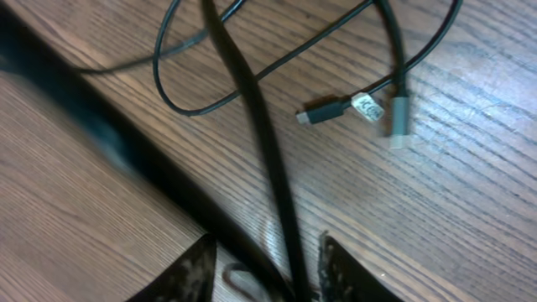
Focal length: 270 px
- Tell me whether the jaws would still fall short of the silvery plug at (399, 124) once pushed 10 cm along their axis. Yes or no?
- no
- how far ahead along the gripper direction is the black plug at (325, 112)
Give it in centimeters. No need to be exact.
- 9 cm
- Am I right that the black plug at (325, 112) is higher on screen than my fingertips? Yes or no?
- yes
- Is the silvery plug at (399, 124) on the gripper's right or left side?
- right
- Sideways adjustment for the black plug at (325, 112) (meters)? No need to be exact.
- right: 0.04 m
